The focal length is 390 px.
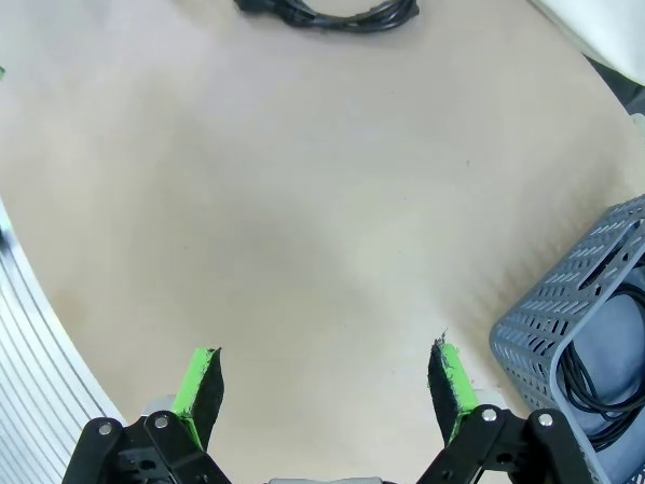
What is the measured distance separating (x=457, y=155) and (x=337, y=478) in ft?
0.987

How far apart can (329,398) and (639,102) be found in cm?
45.4

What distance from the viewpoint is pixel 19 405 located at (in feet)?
1.467

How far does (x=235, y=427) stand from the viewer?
307 mm

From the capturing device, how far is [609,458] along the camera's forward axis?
28.3cm

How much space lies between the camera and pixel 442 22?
1.069ft

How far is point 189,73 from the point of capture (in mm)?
331

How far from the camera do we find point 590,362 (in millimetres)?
294

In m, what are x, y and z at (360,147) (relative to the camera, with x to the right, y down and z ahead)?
(0.032, -0.080, 0.319)

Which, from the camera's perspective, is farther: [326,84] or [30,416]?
[30,416]

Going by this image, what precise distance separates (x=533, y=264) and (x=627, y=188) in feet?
0.480

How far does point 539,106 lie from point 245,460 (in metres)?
0.426

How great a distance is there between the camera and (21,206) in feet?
1.084

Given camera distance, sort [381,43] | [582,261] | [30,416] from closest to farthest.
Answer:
[582,261], [381,43], [30,416]

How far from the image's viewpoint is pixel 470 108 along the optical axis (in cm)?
31.9

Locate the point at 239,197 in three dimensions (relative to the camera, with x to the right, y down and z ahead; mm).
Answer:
(-69, -37, 320)

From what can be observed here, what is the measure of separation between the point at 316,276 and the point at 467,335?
0.136m

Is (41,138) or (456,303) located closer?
(456,303)

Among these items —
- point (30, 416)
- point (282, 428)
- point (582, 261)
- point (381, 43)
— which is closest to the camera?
point (582, 261)

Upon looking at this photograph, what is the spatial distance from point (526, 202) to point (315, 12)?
10.06 inches

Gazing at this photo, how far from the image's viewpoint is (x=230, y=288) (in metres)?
0.315

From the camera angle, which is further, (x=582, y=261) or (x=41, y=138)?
(x=41, y=138)

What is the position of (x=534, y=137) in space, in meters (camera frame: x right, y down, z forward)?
(0.195, -0.097, 0.315)
